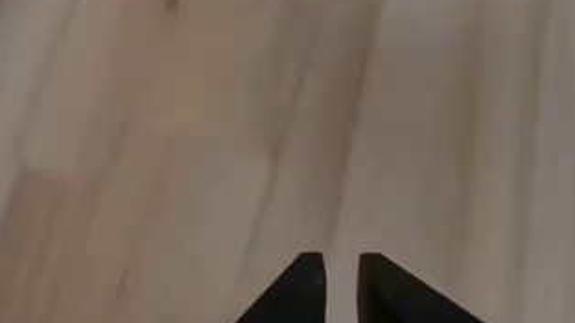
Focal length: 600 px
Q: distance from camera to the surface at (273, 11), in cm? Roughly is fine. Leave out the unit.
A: 19
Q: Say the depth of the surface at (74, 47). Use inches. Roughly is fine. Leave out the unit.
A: 7
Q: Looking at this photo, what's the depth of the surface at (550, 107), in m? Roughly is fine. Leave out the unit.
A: 0.19
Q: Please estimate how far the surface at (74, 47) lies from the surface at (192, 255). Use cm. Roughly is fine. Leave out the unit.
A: 7
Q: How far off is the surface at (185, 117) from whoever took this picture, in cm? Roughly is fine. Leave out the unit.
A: 18
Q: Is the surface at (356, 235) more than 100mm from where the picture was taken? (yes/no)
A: yes
